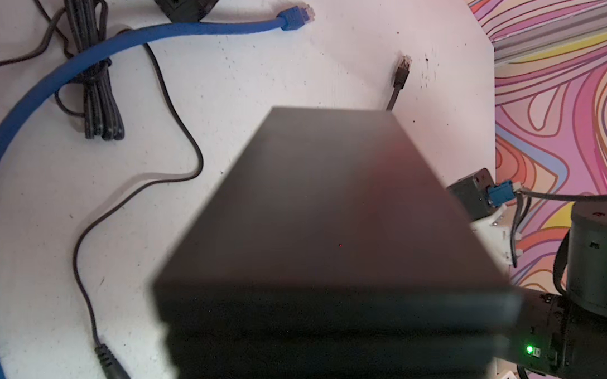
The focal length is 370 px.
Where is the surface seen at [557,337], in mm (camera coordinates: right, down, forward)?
(181, 99, 246)

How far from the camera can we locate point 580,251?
22.8 centimetres

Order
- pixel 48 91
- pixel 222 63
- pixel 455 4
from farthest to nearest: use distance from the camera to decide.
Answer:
pixel 455 4 → pixel 222 63 → pixel 48 91

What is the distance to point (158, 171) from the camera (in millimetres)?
212

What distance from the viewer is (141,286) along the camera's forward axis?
0.649 ft

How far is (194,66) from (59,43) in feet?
0.23

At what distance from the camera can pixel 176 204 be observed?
21.7 cm

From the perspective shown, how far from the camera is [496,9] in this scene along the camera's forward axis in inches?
27.35

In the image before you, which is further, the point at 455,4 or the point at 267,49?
the point at 455,4

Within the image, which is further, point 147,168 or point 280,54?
point 280,54

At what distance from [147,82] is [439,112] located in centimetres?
40.6

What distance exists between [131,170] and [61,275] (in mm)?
57

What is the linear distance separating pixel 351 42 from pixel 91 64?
0.24 m

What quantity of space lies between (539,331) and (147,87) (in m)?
0.30

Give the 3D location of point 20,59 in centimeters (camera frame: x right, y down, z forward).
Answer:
(-11.6, -4.9, 16.9)

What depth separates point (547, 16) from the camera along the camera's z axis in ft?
2.28

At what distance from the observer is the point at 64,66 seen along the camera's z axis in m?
0.17

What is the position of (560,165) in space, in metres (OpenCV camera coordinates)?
(0.481, -0.039, 0.674)

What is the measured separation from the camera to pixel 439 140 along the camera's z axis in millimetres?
501

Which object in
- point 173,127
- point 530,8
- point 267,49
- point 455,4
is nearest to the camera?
point 173,127

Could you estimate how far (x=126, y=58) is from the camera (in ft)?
0.68

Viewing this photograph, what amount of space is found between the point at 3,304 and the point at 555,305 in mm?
324

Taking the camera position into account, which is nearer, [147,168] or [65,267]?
[65,267]
